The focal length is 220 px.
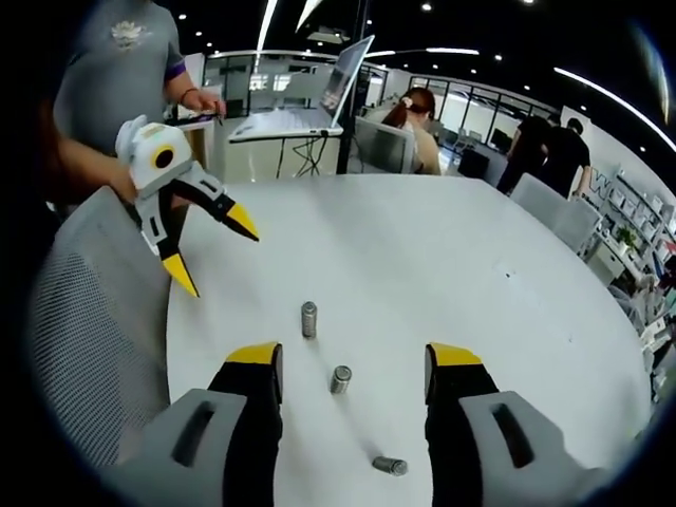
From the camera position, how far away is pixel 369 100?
4452 mm

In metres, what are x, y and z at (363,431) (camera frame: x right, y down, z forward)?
(0.017, 0.176, 0.165)

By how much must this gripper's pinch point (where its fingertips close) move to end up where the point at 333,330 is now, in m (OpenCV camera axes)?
(-0.020, 0.034, 0.132)

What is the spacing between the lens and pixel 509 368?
0.732 ft

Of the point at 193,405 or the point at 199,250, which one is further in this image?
the point at 199,250

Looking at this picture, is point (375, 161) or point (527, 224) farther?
point (375, 161)

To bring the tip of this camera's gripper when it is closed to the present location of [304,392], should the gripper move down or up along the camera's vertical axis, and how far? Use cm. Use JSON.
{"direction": "down", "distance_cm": 8.3}

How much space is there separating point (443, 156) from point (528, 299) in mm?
4749

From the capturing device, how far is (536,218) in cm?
77.0

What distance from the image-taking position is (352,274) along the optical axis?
0.339m

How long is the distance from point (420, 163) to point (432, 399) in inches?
49.13

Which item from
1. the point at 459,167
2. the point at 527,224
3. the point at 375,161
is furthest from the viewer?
the point at 459,167

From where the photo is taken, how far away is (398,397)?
0.646ft

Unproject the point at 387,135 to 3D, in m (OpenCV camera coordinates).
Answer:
(0.211, -0.598, 1.045)

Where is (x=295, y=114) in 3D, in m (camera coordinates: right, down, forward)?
(-0.164, -0.433, 0.607)

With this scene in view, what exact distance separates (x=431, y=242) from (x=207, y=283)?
0.416 metres

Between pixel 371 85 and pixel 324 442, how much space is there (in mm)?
6012

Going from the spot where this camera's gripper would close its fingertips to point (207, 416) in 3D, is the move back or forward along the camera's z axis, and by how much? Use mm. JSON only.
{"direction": "back", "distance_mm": 79}

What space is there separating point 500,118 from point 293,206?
17.396ft

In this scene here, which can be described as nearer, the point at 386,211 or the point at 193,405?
the point at 193,405

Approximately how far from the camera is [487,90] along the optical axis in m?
3.340

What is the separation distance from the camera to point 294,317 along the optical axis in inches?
10.39

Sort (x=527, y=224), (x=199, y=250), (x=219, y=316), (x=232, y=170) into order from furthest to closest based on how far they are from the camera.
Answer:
1. (x=232, y=170)
2. (x=527, y=224)
3. (x=199, y=250)
4. (x=219, y=316)

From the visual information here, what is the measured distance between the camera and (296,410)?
0.572 feet

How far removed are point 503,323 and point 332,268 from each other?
0.300 meters

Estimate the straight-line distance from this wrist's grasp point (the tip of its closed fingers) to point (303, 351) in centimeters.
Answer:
12.7

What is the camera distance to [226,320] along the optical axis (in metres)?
0.240
